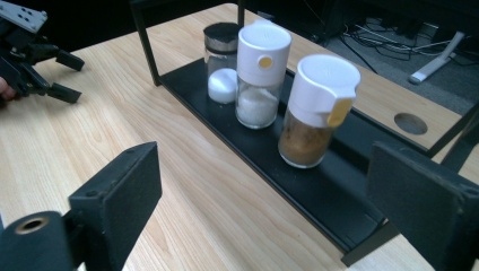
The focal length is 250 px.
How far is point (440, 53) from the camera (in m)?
1.733
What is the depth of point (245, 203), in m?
0.294
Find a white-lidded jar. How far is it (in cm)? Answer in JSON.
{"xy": [328, 76], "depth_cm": 22.7}
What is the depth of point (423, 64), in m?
1.640
